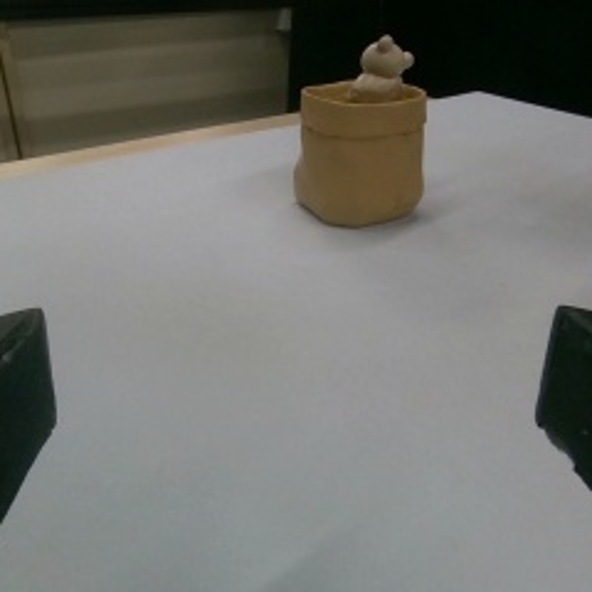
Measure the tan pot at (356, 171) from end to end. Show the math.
Real size: about 7.3 cm
Endpoints: (357, 226), (361, 105)
Size in pixels = sqrt((361 - 357)^2 + (226 - 105)^2) = 121 px
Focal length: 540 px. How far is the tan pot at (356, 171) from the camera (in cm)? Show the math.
Depth = focal length * real size / size in pixels = 540 * 7.3 / 121 = 32.6 cm
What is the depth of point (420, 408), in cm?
21.2
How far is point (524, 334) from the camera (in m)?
0.254
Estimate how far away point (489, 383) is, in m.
0.224
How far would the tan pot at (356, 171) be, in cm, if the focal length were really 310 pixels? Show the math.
Depth = focal length * real size / size in pixels = 310 * 7.3 / 121 = 18.7 cm
